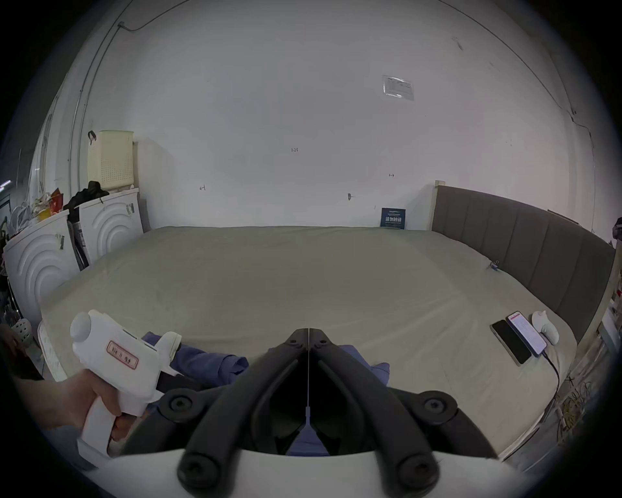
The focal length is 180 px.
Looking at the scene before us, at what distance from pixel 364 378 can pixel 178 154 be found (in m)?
1.519

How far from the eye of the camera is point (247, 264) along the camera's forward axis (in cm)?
61.0

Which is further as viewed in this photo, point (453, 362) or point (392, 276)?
point (392, 276)

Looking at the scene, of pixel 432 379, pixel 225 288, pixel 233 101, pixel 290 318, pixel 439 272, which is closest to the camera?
pixel 432 379

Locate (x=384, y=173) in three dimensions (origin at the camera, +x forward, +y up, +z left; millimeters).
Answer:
(1040, 476, -462)

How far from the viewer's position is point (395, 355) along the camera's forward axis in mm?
276

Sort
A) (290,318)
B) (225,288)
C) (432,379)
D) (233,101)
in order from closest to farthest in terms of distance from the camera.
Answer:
(432,379), (290,318), (225,288), (233,101)

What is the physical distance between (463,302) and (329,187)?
93.0 cm

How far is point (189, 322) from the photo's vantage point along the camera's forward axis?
0.331m

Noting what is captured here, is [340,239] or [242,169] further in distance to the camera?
[242,169]

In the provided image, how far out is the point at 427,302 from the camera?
40.1cm

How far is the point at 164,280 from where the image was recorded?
18.53 inches

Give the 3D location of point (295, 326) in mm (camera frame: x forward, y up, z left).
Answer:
(350, -157, 31)

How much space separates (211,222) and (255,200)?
0.374m

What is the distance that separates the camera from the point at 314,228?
1075 mm

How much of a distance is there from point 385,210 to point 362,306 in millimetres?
894

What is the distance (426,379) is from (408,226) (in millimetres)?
1122

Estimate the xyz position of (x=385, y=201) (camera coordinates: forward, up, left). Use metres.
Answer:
(1.106, 0.308, -0.479)

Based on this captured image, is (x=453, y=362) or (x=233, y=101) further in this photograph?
(x=233, y=101)

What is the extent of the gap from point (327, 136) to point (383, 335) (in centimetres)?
106.4

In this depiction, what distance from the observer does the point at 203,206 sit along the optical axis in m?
1.121

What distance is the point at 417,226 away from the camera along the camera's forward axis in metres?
1.158

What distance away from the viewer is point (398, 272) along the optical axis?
553 millimetres
